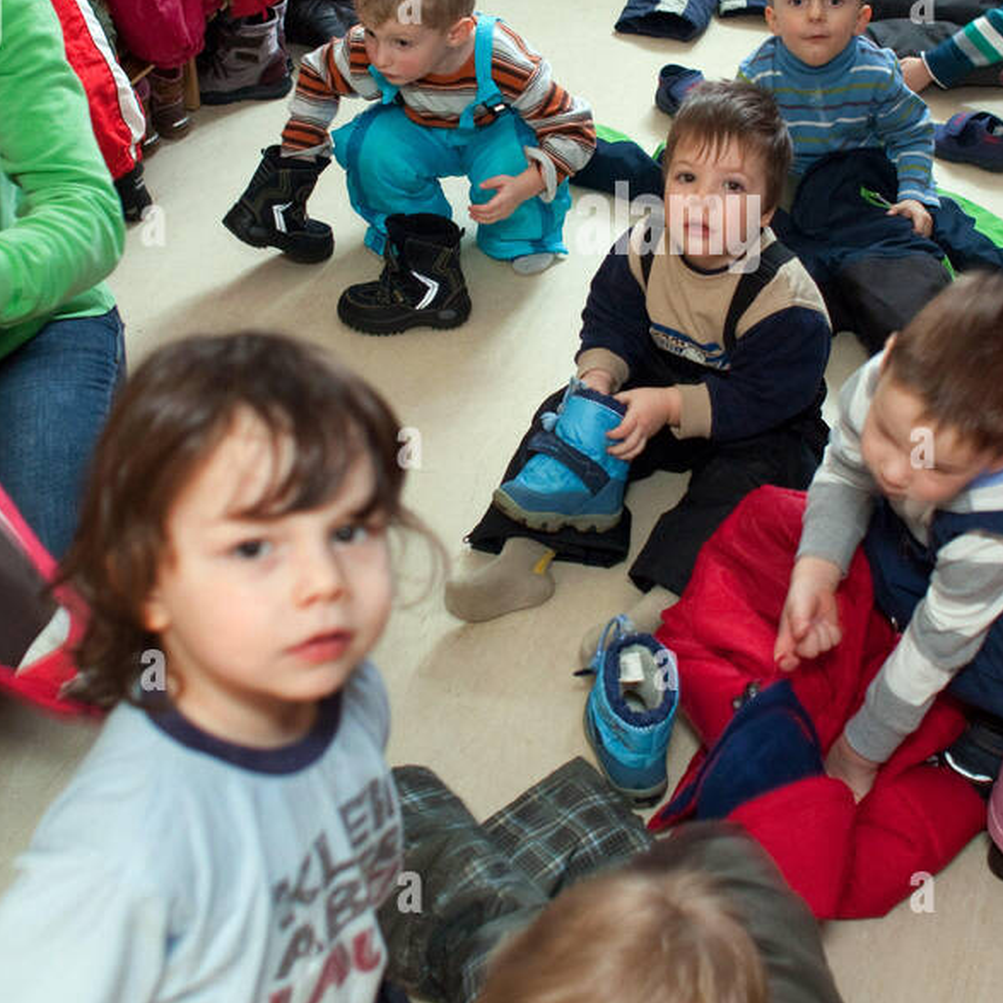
camera to the blue snow boot at (631, 709) distance pls
No need to be exact. Tell me briefly.
Answer: About 1.9 m.
is the blue snow boot at (631, 709) thinner than 0.056 m across
(Y/N)
Answer: N
